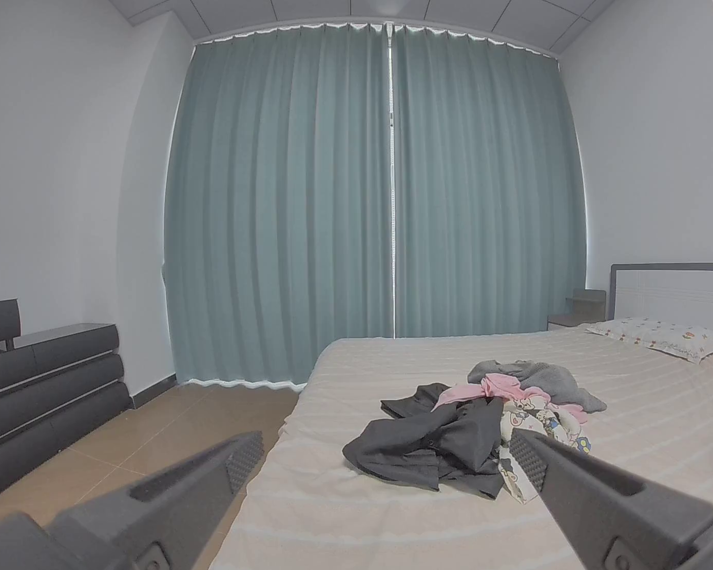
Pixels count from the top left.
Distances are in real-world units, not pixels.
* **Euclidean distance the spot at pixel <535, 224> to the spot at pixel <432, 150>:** 0.94 m.
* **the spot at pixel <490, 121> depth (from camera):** 1.69 m.
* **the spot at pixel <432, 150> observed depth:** 1.70 m.
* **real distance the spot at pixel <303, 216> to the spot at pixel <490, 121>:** 1.56 m.
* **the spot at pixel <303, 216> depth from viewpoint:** 1.74 m.
